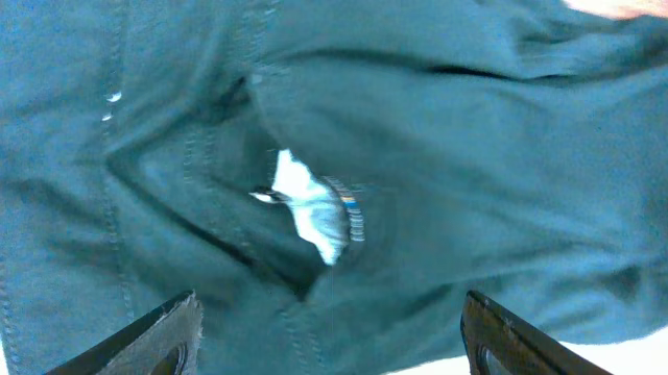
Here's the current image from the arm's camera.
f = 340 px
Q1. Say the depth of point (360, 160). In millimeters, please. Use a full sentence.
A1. From the lens, point (360, 160) is about 184 mm away.

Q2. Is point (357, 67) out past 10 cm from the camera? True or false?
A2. true

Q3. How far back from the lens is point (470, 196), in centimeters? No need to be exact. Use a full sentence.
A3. The depth of point (470, 196) is 20 cm.

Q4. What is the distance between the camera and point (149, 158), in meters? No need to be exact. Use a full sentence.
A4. Seen from the camera, point (149, 158) lies at a depth of 0.14 m.

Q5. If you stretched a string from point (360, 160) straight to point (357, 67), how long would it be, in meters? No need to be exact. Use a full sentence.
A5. distance from point (360, 160) to point (357, 67) is roughly 0.05 m

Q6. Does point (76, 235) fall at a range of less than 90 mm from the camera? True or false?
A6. false

